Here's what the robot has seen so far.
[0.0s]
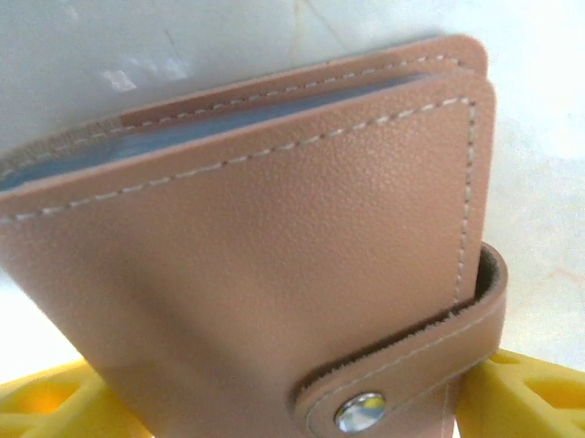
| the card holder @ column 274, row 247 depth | 5.3 cm |
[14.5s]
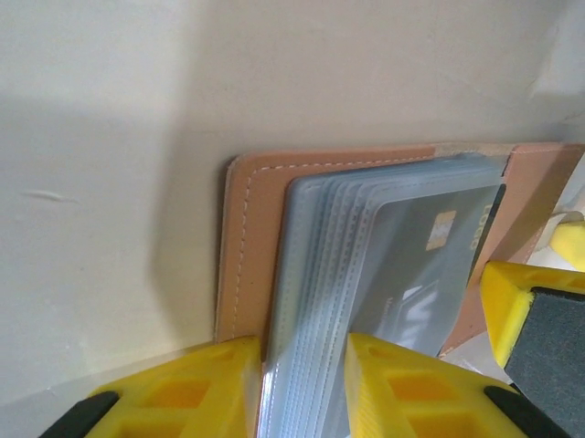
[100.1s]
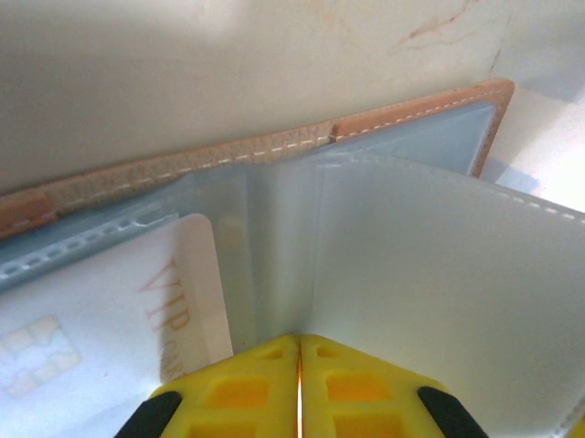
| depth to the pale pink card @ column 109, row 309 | 5.8 cm |
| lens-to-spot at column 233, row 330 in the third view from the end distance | 5.8 cm |
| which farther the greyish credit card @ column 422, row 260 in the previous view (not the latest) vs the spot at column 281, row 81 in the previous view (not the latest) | the greyish credit card @ column 422, row 260 in the previous view (not the latest) |
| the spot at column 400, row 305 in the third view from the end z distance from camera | 6.4 cm |
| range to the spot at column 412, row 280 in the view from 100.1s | 8.0 cm |
